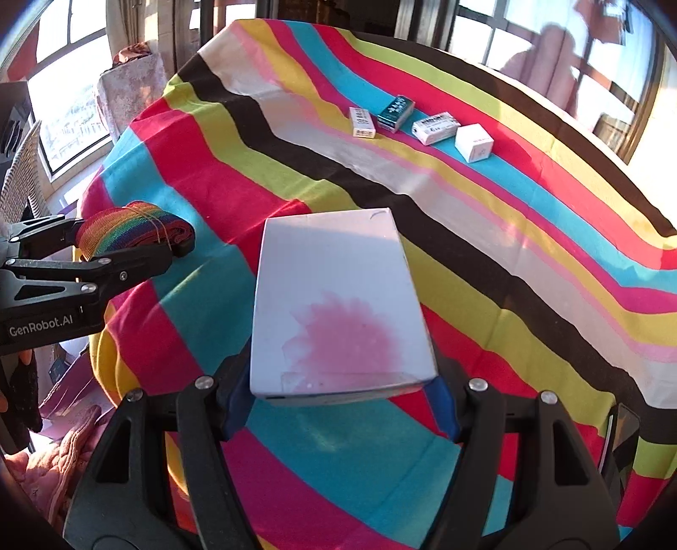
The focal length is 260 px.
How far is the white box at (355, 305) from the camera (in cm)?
10.6
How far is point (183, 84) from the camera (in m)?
0.26
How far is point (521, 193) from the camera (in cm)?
30.4
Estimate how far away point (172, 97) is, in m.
0.25
